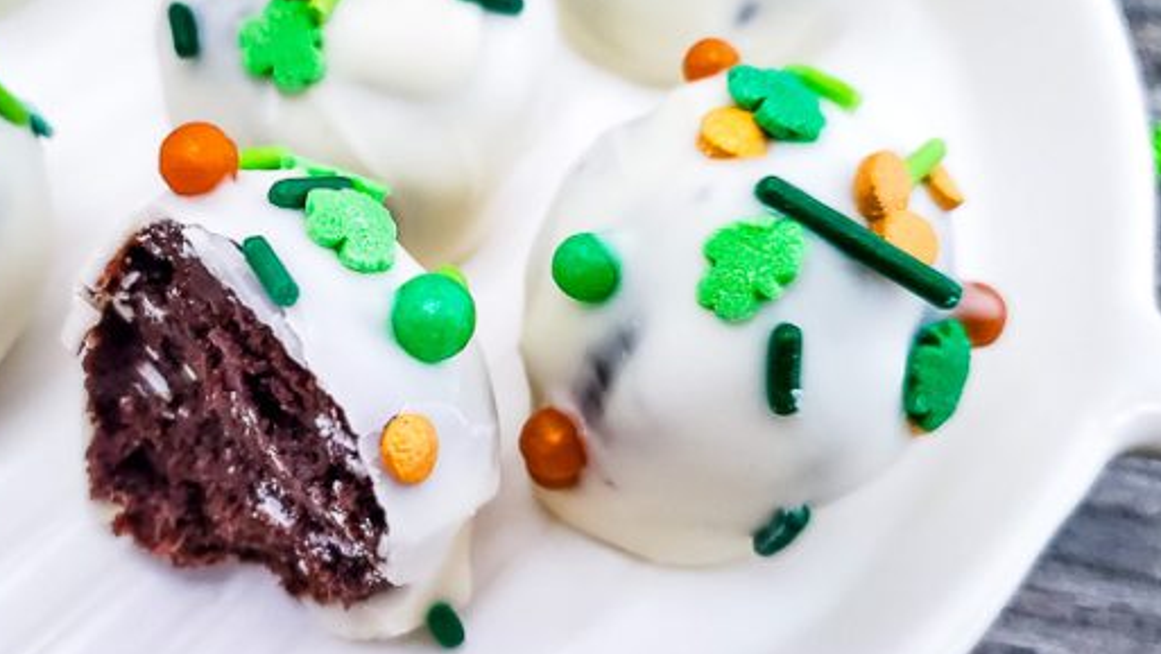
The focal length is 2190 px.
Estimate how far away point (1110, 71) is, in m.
0.168
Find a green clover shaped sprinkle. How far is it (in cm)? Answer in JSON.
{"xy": [938, 374], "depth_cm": 14.3}
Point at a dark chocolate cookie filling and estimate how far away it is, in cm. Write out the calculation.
Position in the image: (222, 433)
Edges: (105, 270), (349, 605)
Size in the image = sqrt((349 - 105)**2 + (605 - 270)**2) = 414 px
Physical size ~ 2.8 cm
Distance from the camera = focal length * physical size / size in the image = 2190 * 2.8 / 414 = 14.8 cm
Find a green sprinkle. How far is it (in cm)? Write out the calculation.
Position in the image: (861, 243)
Edges: (759, 182), (958, 302)
Size in the image = sqrt((958 - 759)**2 + (302 - 182)**2) = 232 px
Physical size ~ 1.5 cm
Distance from the camera = focal length * physical size / size in the image = 2190 * 1.5 / 232 = 14.2 cm
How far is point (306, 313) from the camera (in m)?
0.140
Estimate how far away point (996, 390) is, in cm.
16.0
